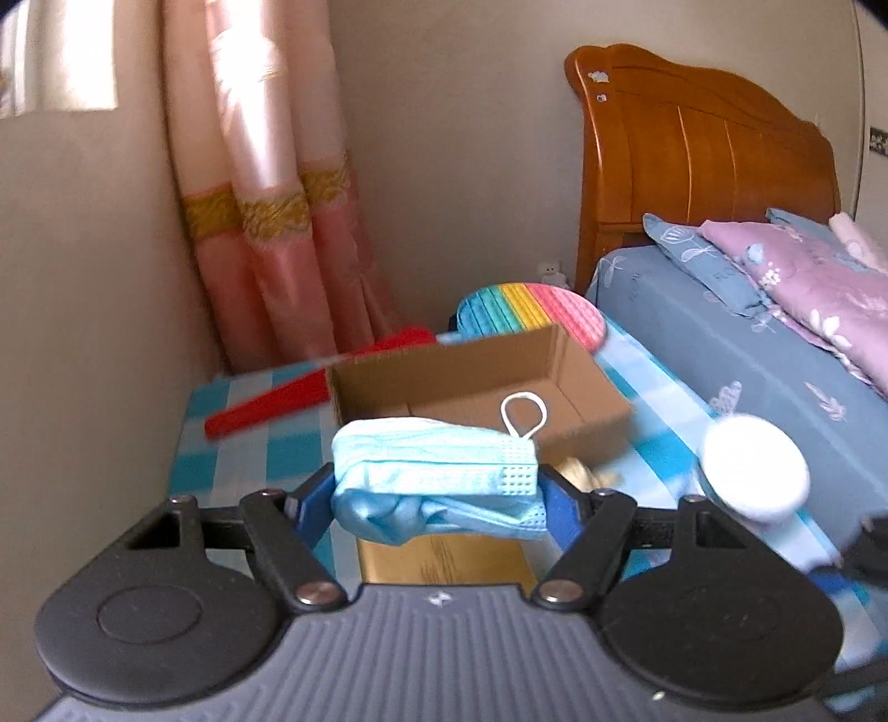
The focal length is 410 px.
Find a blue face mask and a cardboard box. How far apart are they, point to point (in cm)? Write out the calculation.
Blue face mask: pixel (411, 477), depth: about 12.4 cm
Cardboard box: pixel (458, 384), depth: about 39.6 cm
Offset in the image plane: about 3.4 cm
Depth offset = 39.6 - 12.4 = 27.2 cm
Straight-line distance = sqrt(offset in the image plane^2 + depth offset^2) = sqrt(3.4^2 + 27.2^2) = 27.4 cm
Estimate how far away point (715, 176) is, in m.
1.02
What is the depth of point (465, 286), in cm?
124.3
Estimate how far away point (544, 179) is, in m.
1.09
